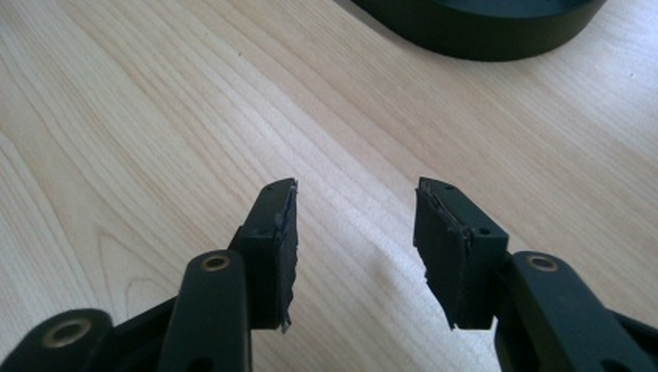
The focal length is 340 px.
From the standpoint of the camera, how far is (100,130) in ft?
0.568

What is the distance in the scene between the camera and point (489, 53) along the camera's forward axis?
0.581ft

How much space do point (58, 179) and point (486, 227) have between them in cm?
19.0

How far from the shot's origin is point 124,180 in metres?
0.163

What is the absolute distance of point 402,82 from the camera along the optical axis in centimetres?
17.9

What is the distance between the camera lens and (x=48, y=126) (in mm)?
175

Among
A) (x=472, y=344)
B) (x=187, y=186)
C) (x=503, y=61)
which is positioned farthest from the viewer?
(x=503, y=61)

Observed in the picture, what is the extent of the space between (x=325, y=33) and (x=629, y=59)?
16.6 cm

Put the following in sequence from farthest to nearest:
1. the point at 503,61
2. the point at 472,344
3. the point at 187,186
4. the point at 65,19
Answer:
the point at 65,19, the point at 503,61, the point at 187,186, the point at 472,344

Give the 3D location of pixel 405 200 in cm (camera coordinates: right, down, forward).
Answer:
(3.6, 0.7, 15.5)

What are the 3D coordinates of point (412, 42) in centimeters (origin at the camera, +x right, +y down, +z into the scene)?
(4.7, -8.0, 18.9)

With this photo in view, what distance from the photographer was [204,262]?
2.68 inches

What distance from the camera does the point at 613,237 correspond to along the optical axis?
0.147m

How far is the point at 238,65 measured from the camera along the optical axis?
0.186 meters

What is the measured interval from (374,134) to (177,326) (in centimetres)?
13.3

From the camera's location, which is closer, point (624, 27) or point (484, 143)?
point (484, 143)

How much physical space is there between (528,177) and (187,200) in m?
0.161

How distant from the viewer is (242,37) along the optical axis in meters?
0.193

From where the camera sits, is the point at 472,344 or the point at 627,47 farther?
the point at 627,47

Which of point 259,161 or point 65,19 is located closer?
point 259,161

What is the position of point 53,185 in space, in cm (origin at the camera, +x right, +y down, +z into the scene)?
(-13.4, 0.0, 16.3)

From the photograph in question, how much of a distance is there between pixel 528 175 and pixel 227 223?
14.2 centimetres

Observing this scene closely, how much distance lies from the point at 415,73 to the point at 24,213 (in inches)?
8.08
